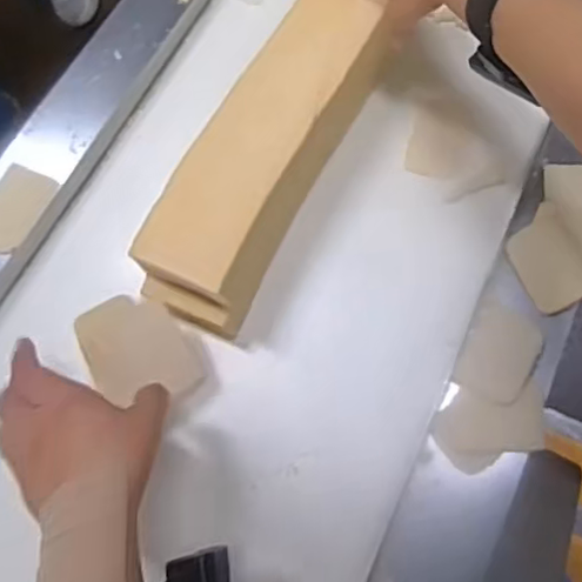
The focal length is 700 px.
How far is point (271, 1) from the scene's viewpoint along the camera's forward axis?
711mm

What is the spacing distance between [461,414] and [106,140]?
40.3 centimetres

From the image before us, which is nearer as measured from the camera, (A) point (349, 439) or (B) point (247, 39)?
(A) point (349, 439)

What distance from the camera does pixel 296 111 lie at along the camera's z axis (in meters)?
0.558

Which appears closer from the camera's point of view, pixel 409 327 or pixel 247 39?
pixel 409 327

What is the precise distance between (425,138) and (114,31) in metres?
0.332

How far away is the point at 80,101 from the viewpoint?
2.277 ft

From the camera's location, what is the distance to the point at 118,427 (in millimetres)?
489

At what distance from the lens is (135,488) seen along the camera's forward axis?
1.581 ft

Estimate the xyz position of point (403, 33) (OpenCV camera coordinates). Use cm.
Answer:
(9.6, -22.2, 57.8)

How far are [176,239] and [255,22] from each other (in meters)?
0.287

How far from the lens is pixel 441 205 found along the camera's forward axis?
2.079 ft

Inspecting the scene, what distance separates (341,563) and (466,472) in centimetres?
11.4

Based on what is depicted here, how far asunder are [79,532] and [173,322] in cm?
19.4

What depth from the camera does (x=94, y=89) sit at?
0.697 m

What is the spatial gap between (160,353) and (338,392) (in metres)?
0.146

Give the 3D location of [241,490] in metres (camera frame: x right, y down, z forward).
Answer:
(-0.030, 0.147, 0.623)

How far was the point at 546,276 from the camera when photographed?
1.983 ft

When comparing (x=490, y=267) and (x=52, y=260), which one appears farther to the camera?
(x=52, y=260)

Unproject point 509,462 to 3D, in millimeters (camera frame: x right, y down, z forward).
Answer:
(175, 132, 577)

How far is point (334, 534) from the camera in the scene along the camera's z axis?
1.988ft
